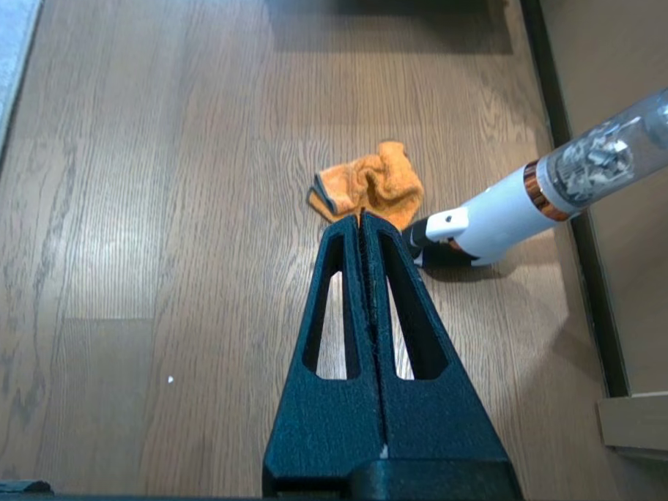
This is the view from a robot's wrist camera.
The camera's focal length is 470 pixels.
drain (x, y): drain not found
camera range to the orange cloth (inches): 28.1
